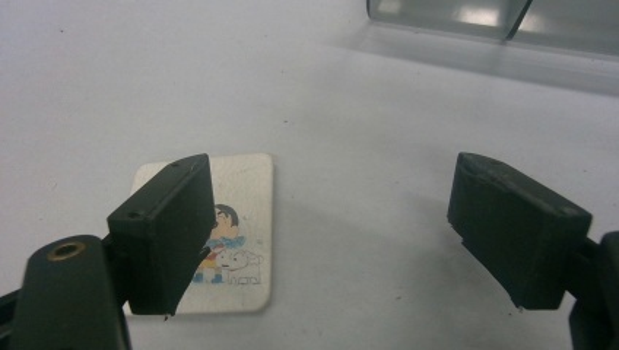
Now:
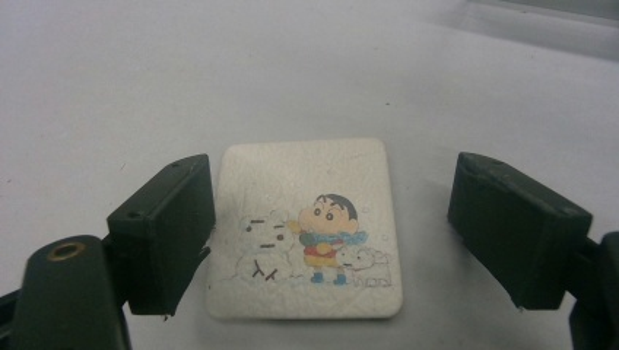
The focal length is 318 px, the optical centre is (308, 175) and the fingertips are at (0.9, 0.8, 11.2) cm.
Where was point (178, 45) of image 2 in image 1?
[115, 76]
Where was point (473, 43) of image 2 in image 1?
[368, 62]
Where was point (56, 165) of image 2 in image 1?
out of view
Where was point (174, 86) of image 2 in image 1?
[107, 113]
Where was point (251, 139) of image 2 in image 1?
[164, 157]
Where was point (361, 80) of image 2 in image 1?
[265, 101]
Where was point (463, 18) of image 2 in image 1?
[363, 40]
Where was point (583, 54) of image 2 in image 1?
[463, 69]
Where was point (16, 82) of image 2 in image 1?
out of view
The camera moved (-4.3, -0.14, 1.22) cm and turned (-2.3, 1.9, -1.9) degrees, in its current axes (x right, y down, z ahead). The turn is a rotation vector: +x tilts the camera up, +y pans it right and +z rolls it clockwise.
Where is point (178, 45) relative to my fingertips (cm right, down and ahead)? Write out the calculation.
Match in image 1: (115, 76)
Lens distortion: small
Corrected for the turn = (115, 76) rotated by (2.3, -1.9, 1.9) degrees = (101, 53)
Disparity in x = 101 - 178 = -77 px
Pixels from centre = 101 - 308 = -207 px
Depth = (focal length * move right - pixels from centre * move ahead) / disparity = (318 * (-4.3) - (-207) * 1.22) / (-77) = (-1367.4 - (-252.54)) / (-77) = -1114.86 / (-77) = 14.5 cm
Right of the camera = (x - centre x) * depth / focal length = (178 - 308) * 14.5 / 318 = -5.9 cm
Down from the camera = (y - centre y) * depth / focal length = (45 - 175) * 14.5 / 318 = -5.9 cm
Offset = (right, down, depth) - fingertips = (-5.9, -5.9, 14.5) - (0.9, 0.8, 11.2) = (-6.8, -6.7, 3.3) cm
Is that point where the fingertips would close? no
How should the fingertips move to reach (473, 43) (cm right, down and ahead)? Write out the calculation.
Match in image 1: (368, 62)
Lens distortion: small
Corrected for the turn = (368, 62) rotated by (2.3, -1.9, 1.9) degrees = (362, 50)
Disparity in x = 362 - 473 = -111 px
Pixels from centre = 362 - 308 = 54 px
Depth = (focal length * move right - pixels from centre * move ahead) / disparity = (318 * (-4.3) - 54 * 1.22) / (-111) = (-1367.4 - 65.88) / (-111) = -1433.28 / (-111) = 12.9 cm
Right of the camera = (x - centre x) * depth / focal length = (473 - 308) * 12.9 / 318 = 6.7 cm
Down from the camera = (y - centre y) * depth / focal length = (43 - 175) * 12.9 / 318 = -5.4 cm
Offset = (right, down, depth) - fingertips = (6.7, -5.4, 12.9) - (0.9, 0.8, 11.2) = (5.8, -6.2, 1.7) cm
Is that point where the fingertips would close? no
